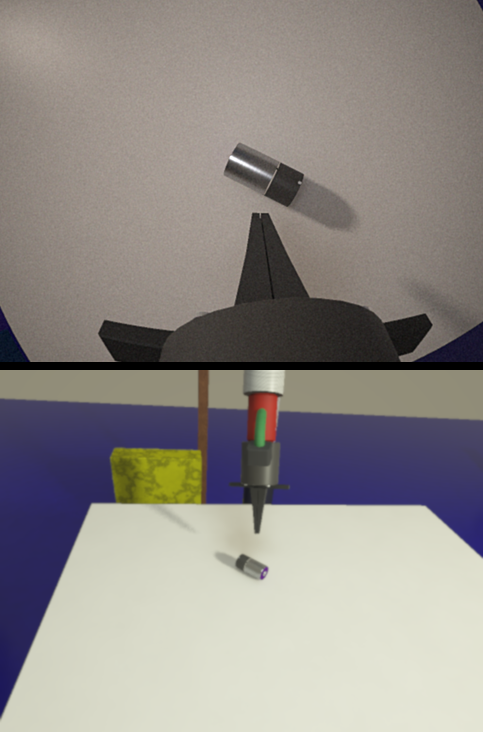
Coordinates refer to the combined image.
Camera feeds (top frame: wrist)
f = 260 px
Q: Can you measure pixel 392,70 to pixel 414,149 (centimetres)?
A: 6.8
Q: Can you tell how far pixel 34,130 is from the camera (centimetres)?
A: 21.9
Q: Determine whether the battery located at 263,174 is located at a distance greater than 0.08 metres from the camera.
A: Yep
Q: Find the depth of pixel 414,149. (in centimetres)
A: 17.7
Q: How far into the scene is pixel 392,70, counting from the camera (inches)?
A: 6.9
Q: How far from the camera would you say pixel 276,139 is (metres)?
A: 0.190
